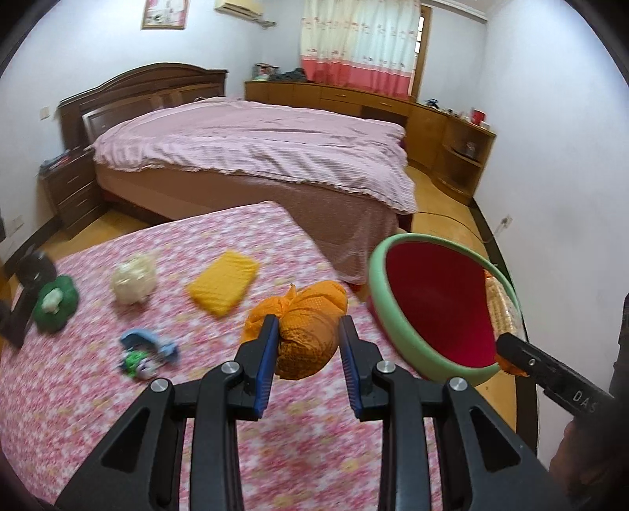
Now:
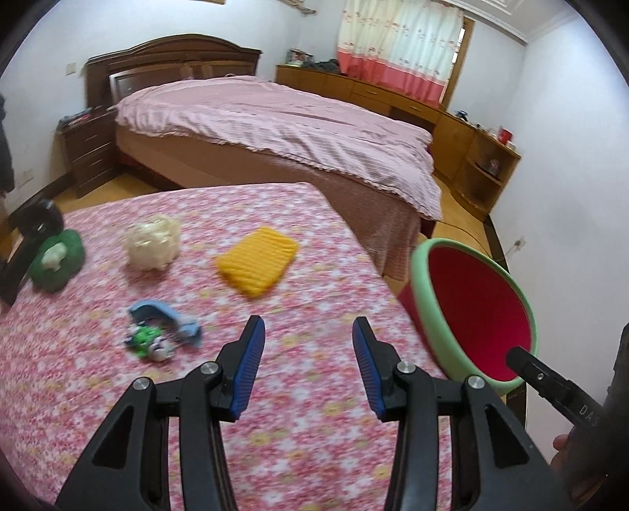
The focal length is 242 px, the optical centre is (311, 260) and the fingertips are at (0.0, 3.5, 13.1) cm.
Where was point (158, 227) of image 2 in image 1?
[134, 265]
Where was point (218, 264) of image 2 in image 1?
[190, 290]
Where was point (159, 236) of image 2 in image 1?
[136, 273]
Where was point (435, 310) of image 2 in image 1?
[392, 307]
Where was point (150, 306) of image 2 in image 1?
[135, 334]
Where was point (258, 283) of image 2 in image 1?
[223, 304]
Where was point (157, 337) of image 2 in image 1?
[143, 359]
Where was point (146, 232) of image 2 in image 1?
[125, 271]
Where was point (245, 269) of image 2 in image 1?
[212, 293]
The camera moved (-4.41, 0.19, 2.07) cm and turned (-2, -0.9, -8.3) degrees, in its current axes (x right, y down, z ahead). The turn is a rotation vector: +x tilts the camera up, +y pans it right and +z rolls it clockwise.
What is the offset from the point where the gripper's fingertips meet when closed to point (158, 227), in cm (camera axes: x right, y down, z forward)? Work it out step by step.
In image 1: (134, 265)
Lens distortion: too large to triangulate
Estimated depth ≈ 19.9 cm
Right of the camera ≈ -14.9 cm
Down from the camera ≈ -3.2 cm
Offset = (right, down, depth) - fingertips = (-14.9, -3.2, 19.9) - (0.0, 3.5, 13.1) = (-14.9, -6.7, 6.8) cm
Between the fingers? no
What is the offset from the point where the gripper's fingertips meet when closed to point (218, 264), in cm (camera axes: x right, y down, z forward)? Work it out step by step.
In image 1: (190, 290)
Lens distortion: too large to triangulate
Estimated depth ≈ 22.4 cm
Right of the camera ≈ -9.1 cm
Down from the camera ≈ 0.4 cm
Offset = (right, down, depth) - fingertips = (-9.1, 0.4, 22.4) - (0.0, 3.5, 13.1) = (-9.1, -3.1, 9.3) cm
Between the fingers? no
